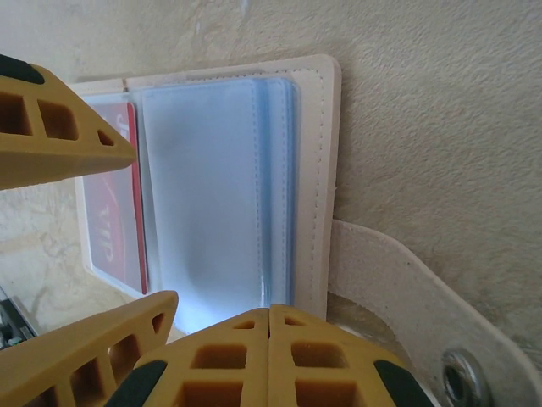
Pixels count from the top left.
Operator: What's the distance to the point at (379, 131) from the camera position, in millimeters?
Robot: Its depth is about 79 mm.
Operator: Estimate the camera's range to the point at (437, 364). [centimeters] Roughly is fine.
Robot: About 7 cm.
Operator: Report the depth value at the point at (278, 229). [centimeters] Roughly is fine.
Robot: Depth: 10 cm.
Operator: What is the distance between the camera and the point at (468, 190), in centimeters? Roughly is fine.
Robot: Somewhere near 7 cm.
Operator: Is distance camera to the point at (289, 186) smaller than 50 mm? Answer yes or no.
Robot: No
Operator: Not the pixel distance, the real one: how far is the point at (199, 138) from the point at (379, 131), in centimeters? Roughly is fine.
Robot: They're about 6 cm apart.
